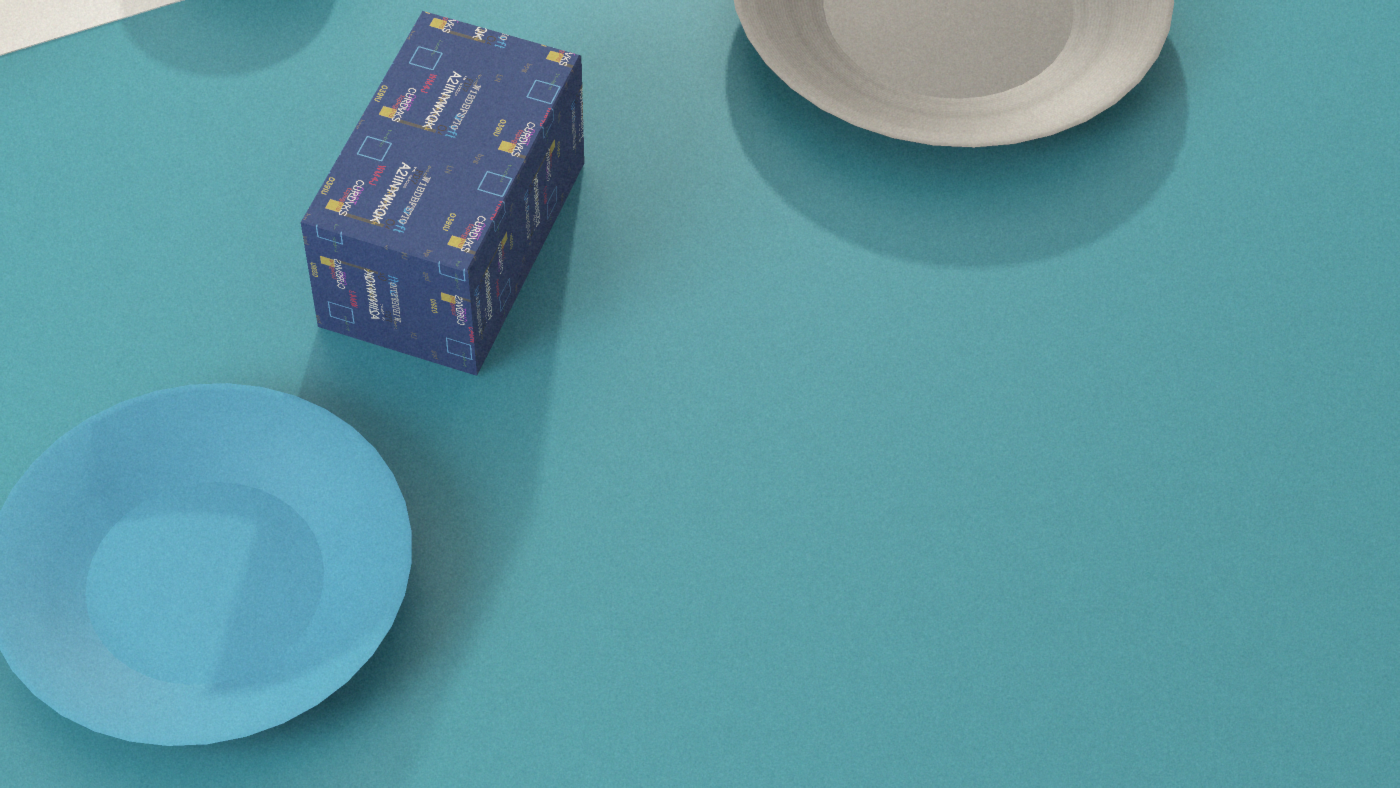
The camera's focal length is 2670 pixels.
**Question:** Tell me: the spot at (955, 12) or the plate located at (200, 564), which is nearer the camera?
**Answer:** the plate located at (200, 564)

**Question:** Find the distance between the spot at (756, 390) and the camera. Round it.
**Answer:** around 114 cm

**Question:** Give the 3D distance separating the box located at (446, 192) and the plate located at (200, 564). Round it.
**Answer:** around 18 cm

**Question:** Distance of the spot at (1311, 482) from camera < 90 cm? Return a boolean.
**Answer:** false

